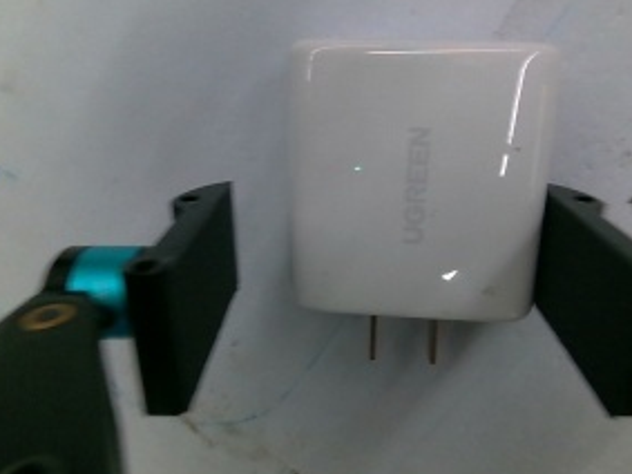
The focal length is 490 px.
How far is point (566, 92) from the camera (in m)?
0.104
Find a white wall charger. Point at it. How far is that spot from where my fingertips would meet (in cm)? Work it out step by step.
Where the fingertips would meet: pixel (378, 244), depth ≈ 11.4 cm
White wall charger: pixel (425, 117), depth ≈ 8.0 cm
Ahead = object depth - fingertip depth = 8.0 - 11.4 = -3.4 cm
Right of the fingertips ≈ 0.5 cm
Down from the fingertips ≈ -2.3 cm
Distance = √(ahead² + right² + down²) = √((-3.4)² + 0.5² + (-2.3)²) = 4.1 cm
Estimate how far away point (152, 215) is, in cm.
11.8
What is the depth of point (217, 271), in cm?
8.8
